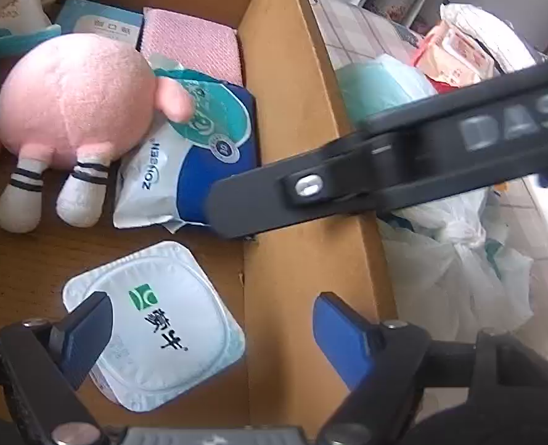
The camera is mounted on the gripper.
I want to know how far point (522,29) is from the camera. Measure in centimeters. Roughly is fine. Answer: 223 centimeters
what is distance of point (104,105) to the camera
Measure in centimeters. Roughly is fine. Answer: 24 centimeters
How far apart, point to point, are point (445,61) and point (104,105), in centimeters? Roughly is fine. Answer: 49 centimeters
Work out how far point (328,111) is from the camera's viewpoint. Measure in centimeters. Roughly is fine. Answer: 23 centimeters
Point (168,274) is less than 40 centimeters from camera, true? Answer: Yes
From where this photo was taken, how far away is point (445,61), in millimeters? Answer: 564 millimeters
